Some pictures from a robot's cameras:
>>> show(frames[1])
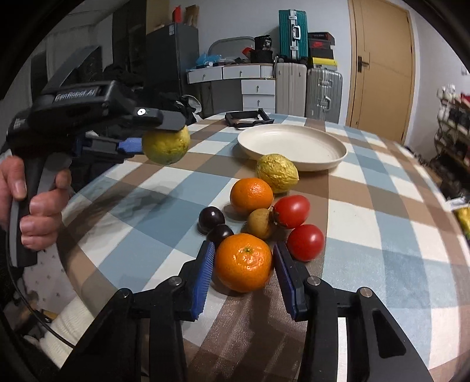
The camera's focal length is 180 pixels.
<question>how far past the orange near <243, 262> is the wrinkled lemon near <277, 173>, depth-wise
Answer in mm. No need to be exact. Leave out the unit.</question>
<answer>86</answer>
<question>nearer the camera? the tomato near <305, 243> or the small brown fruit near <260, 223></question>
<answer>tomato</answer>
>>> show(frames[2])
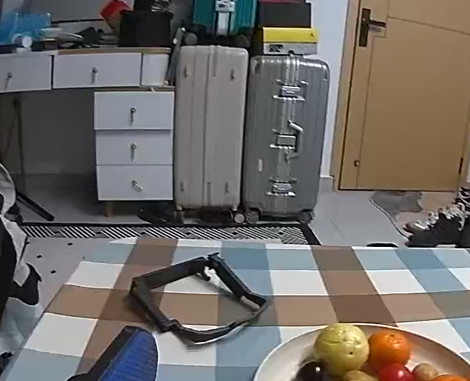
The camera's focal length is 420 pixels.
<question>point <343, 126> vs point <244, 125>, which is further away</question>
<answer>point <343, 126></answer>
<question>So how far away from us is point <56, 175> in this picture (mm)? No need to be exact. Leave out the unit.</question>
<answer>2601</answer>
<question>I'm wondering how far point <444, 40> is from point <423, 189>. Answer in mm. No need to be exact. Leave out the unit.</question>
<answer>1157</answer>
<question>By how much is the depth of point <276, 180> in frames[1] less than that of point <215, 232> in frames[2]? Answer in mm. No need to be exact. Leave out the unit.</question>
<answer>1727</answer>
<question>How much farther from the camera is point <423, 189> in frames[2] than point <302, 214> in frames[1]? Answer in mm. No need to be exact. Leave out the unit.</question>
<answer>2834</answer>
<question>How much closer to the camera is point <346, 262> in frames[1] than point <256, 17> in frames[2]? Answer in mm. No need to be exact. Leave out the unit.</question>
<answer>1892</answer>
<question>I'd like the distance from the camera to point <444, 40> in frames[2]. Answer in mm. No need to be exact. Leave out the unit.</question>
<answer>2634</answer>
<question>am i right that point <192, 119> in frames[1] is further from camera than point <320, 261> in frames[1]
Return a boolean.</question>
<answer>true</answer>
